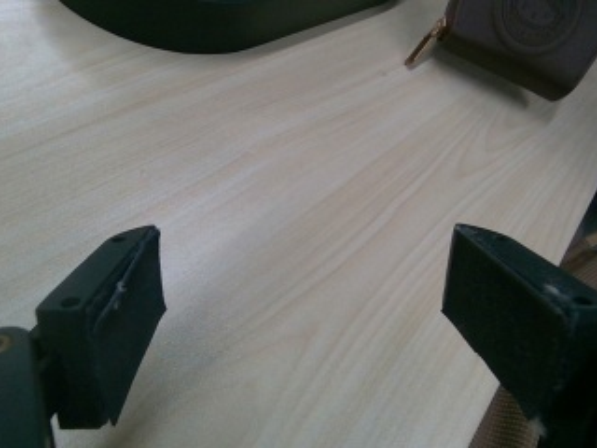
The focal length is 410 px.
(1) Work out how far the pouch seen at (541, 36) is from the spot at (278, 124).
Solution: Roughly 198 mm.
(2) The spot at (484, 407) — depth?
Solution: Roughly 169 mm.
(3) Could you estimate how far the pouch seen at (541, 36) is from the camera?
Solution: Roughly 278 mm.
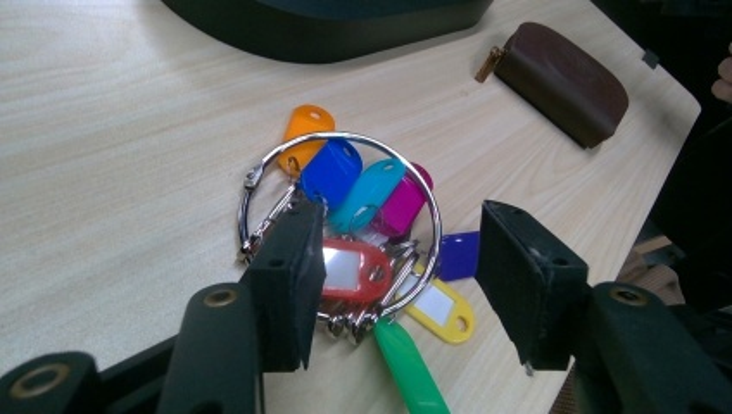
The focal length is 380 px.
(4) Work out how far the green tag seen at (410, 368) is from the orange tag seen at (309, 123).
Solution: Roughly 118 mm.
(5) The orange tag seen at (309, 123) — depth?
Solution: Roughly 183 mm.
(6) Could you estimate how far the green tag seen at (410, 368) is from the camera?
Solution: Roughly 133 mm.
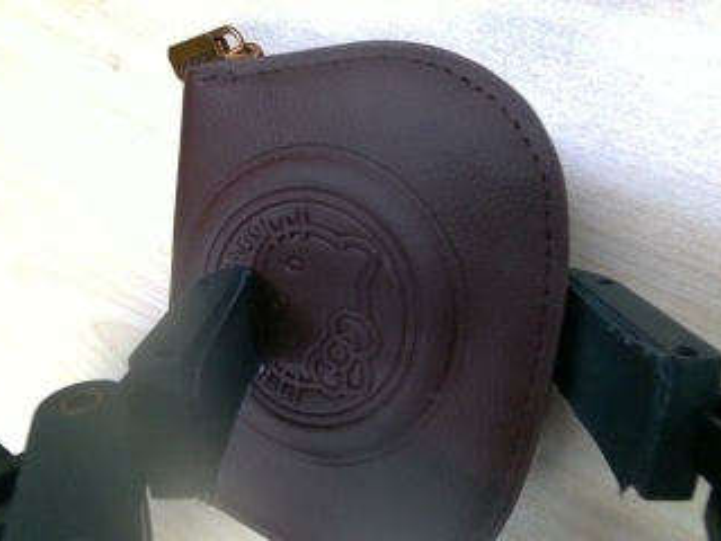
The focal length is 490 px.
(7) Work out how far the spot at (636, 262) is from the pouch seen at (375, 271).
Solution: Roughly 54 mm.
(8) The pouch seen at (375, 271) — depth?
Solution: Roughly 92 mm.
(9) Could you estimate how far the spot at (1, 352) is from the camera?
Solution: Roughly 180 mm.
